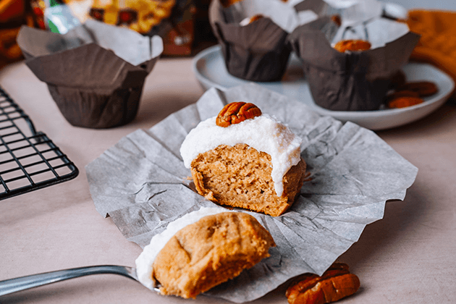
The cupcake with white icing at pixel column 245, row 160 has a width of 6.4 cm.
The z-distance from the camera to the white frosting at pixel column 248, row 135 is 30.4 cm.
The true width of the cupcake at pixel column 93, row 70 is 7.9 cm.
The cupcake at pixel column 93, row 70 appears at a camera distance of 35.8 cm.
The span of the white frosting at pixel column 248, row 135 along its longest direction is 5.8 cm.
